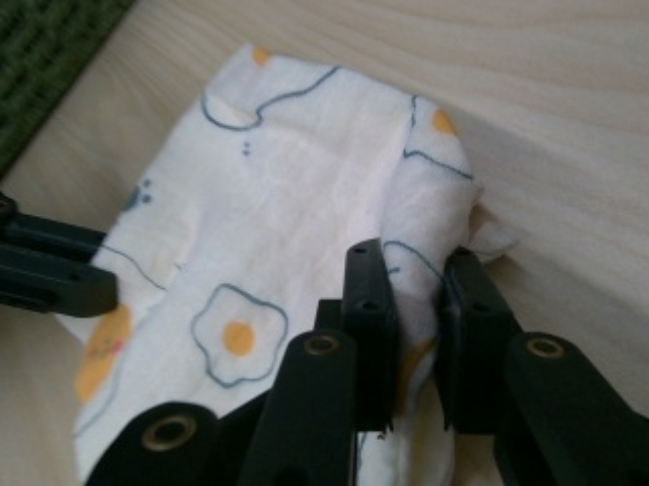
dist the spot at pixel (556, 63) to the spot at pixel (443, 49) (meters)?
0.038m or so.
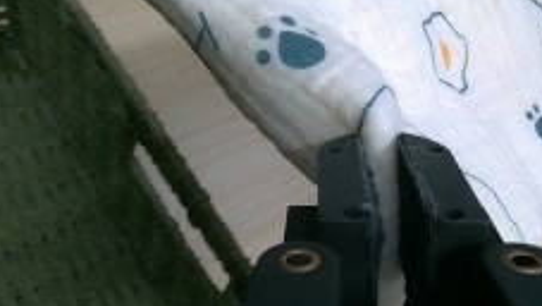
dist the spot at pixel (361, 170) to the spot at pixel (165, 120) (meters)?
0.293m or so.
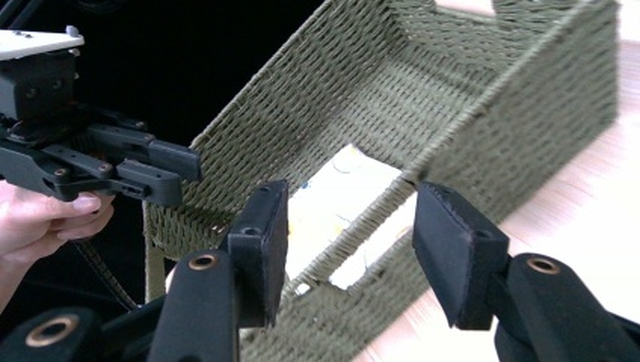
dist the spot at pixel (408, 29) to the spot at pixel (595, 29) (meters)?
0.241m or so.
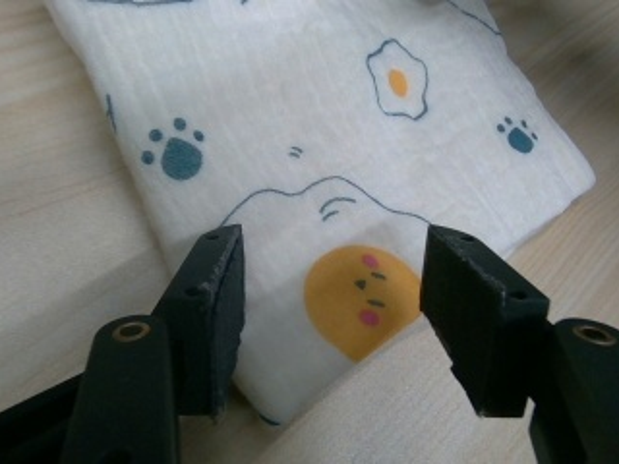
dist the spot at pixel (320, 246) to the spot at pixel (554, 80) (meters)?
0.170m or so.
